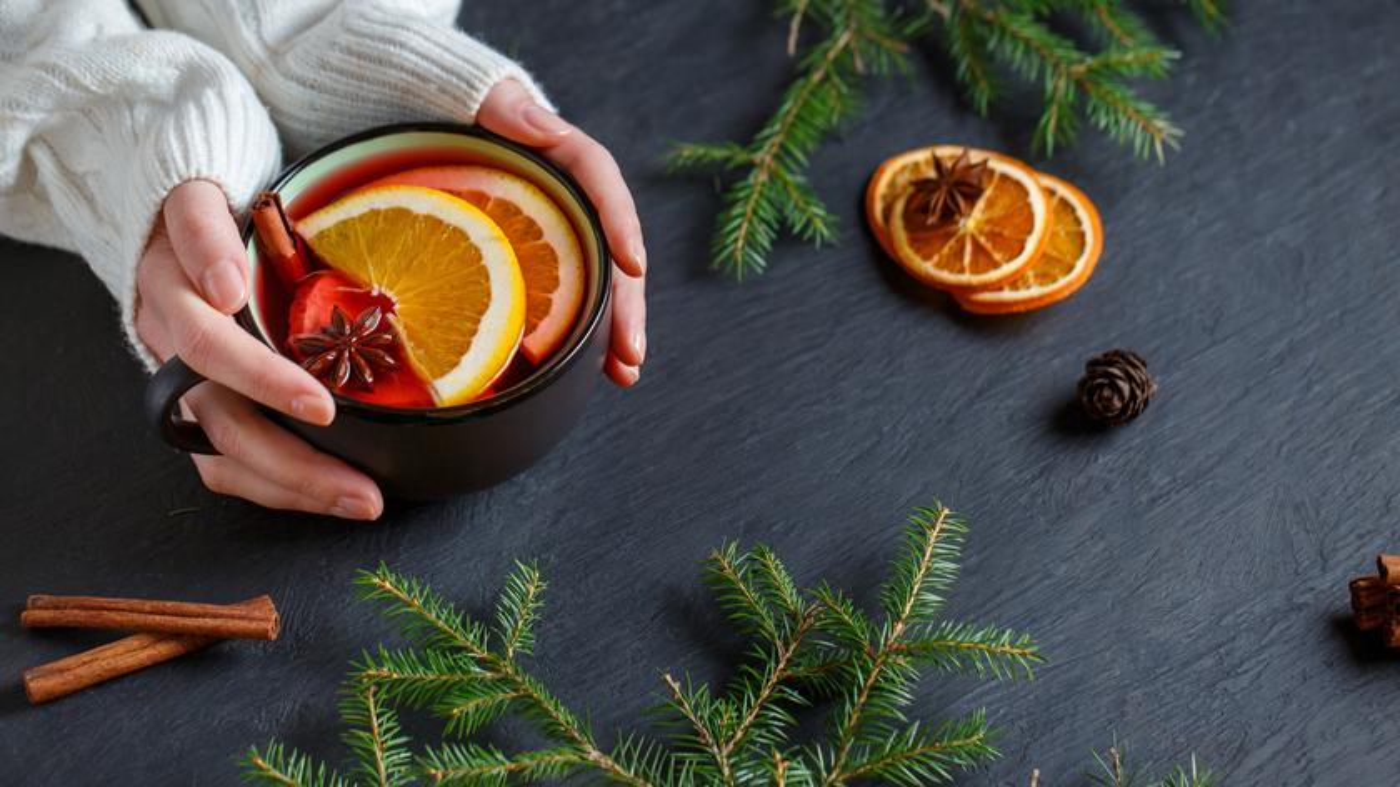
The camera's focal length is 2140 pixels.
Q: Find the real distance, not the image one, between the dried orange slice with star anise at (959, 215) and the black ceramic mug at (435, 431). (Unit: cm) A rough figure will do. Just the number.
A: 19
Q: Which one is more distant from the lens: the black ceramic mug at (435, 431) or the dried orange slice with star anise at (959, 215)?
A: dried orange slice with star anise
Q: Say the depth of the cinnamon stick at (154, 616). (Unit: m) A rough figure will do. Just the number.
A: 0.58
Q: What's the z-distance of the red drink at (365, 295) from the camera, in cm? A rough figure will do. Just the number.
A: 56
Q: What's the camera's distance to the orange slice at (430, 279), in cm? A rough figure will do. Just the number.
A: 56
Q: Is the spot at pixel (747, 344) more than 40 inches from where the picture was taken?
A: No
